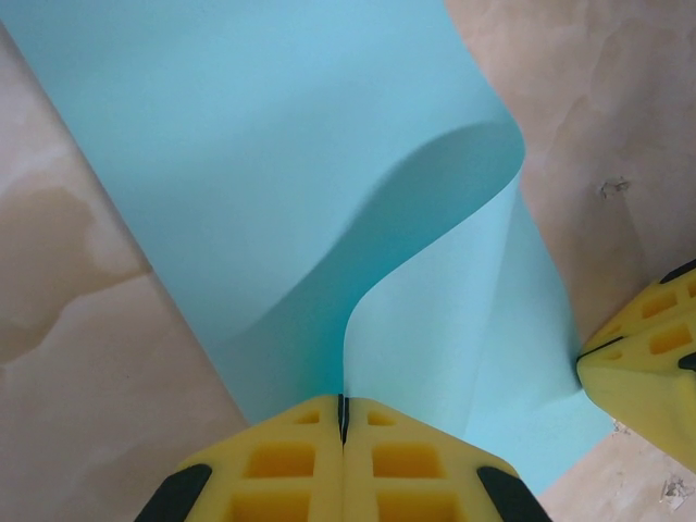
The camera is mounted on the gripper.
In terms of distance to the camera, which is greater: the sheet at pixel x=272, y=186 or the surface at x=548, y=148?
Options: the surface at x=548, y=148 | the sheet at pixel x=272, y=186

the surface at x=548, y=148

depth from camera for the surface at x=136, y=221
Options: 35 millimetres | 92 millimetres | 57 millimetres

92 millimetres

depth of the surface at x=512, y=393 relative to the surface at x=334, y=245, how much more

21 millimetres

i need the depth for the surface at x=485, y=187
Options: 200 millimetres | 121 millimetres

121 millimetres

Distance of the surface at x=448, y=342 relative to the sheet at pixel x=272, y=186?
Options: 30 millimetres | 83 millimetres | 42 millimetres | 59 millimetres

59 millimetres

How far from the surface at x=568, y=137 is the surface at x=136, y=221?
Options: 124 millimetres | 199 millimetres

124 millimetres

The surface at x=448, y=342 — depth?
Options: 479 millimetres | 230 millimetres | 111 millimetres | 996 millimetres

111 millimetres

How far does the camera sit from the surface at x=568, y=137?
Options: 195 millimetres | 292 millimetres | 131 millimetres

131 millimetres

